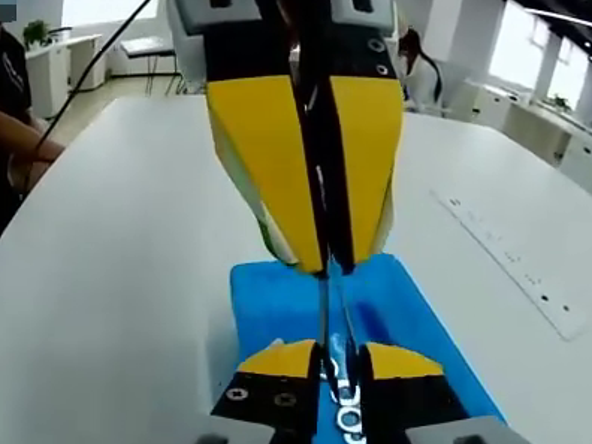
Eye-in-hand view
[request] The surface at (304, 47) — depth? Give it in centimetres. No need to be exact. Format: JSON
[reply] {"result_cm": 9}
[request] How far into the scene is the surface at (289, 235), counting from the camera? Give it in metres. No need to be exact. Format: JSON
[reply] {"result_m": 0.07}
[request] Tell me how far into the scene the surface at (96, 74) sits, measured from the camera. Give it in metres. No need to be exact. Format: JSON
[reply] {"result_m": 3.21}
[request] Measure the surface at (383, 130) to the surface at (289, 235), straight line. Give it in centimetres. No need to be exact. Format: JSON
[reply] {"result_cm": 3}
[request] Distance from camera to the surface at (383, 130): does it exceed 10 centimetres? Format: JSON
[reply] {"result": false}
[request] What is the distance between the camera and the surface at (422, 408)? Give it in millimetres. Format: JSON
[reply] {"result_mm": 65}
